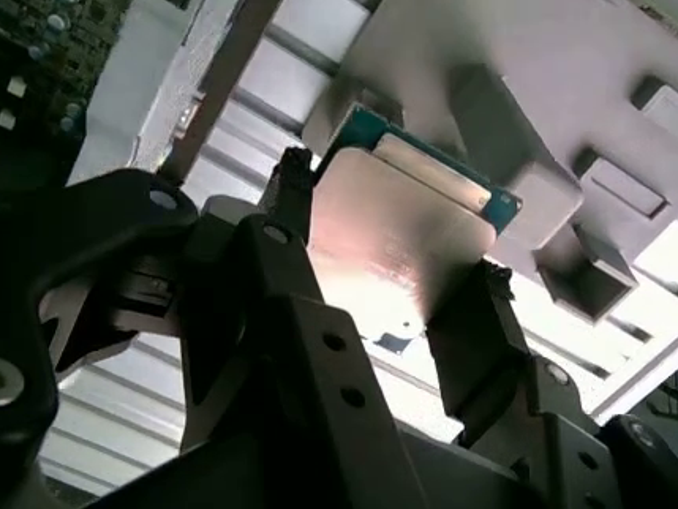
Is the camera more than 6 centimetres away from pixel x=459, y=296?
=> yes
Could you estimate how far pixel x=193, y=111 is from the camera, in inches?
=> It's roughly 13.0 inches from the lens.
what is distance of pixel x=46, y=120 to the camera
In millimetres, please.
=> Approximately 338 millimetres.
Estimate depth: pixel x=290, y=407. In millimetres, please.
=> Around 76 millimetres.
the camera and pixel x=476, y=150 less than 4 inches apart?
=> no
